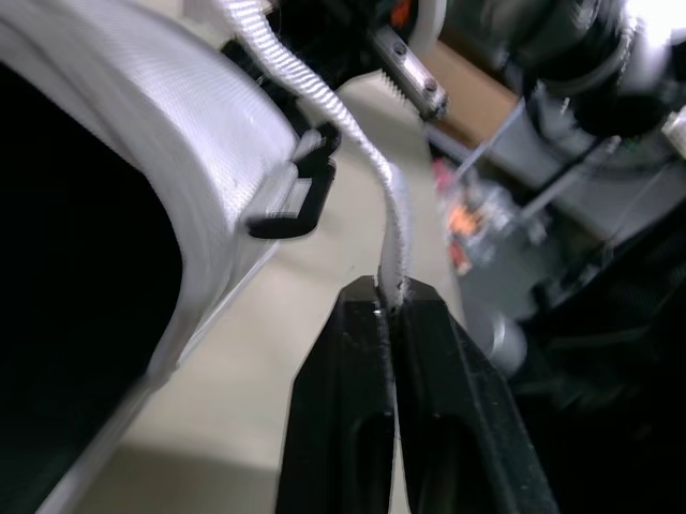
Pixel [501, 27] or pixel [398, 333]: which one is nearer the camera?
Answer:
pixel [398, 333]
How far off is pixel [224, 460] from pixel [329, 66] (centimeters)?
Answer:
15.8
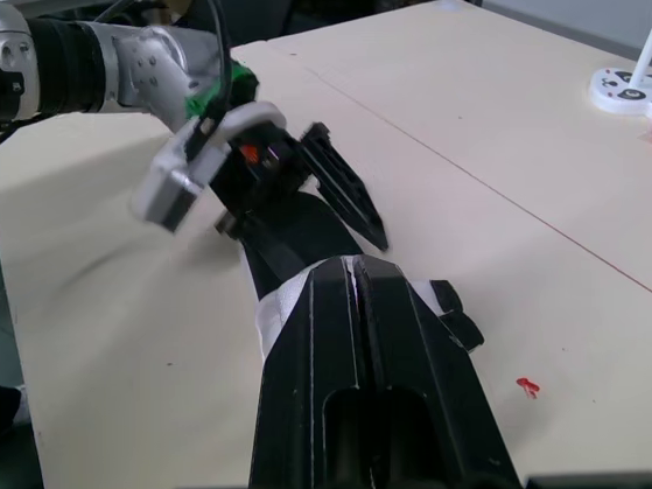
How far off is pixel [187, 273] from pixel [442, 134] (centimeters)?
Answer:
31.1
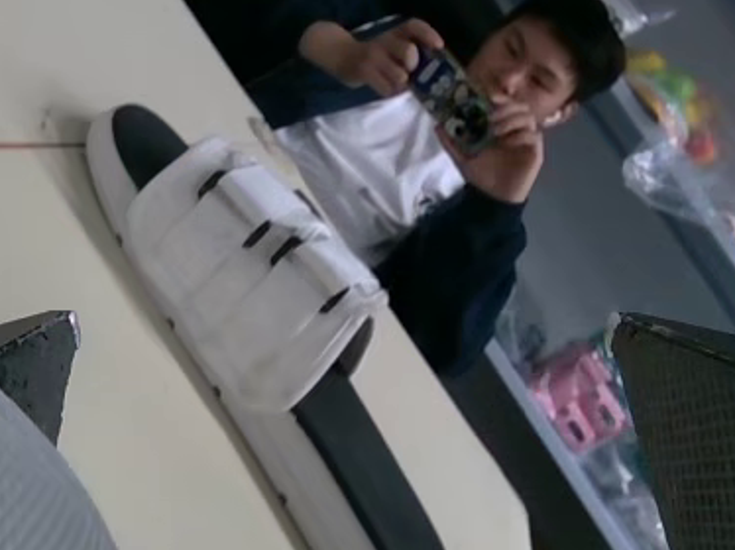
How far off is pixel [508, 162] from pixel [651, 389] (centimeters)?
Answer:
86.4
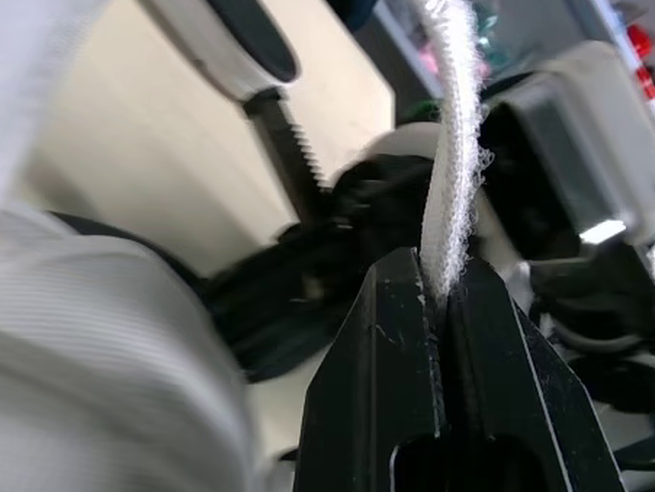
How far off is pixel [504, 349] from pixel [485, 402] (centimeters)?
Answer:
0.8
